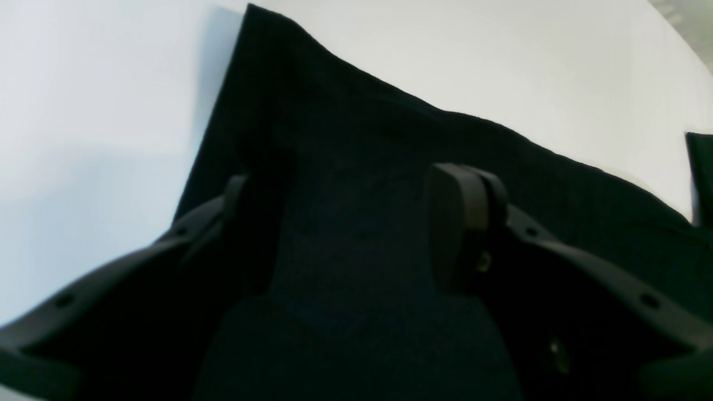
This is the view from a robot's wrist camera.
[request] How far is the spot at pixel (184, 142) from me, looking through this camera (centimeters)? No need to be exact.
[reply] ~14 cm
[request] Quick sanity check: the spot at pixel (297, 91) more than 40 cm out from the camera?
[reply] no
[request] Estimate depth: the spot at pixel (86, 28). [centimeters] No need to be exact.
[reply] ~13 cm
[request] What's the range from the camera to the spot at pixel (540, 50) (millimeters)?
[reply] ~233 mm
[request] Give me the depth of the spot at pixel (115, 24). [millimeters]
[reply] ~134 mm
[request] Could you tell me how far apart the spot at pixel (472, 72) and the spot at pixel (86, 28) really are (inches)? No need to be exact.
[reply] ~8 in
